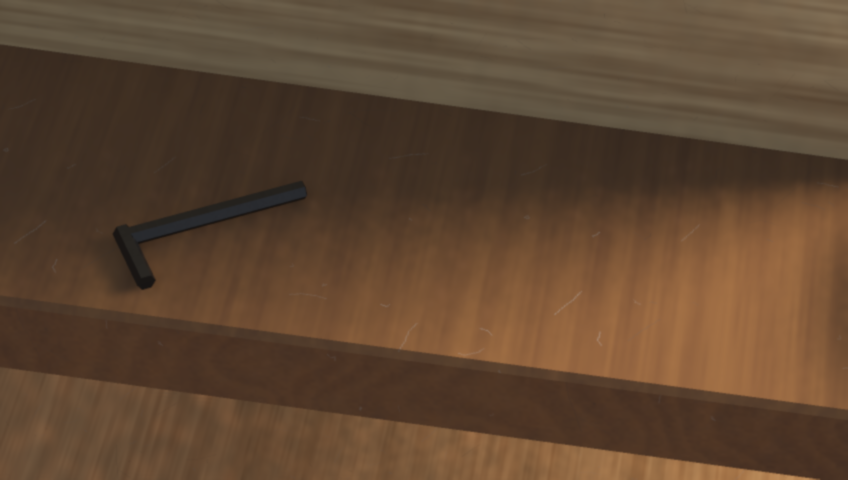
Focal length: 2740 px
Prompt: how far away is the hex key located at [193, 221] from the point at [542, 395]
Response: 113 mm.

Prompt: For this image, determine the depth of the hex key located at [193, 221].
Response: 782 mm.

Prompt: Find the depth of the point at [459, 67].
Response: 815 mm.

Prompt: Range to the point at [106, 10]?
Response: 823 mm.

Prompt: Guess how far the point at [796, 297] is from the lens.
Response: 772 mm.

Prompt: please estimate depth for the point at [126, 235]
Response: 776 mm.

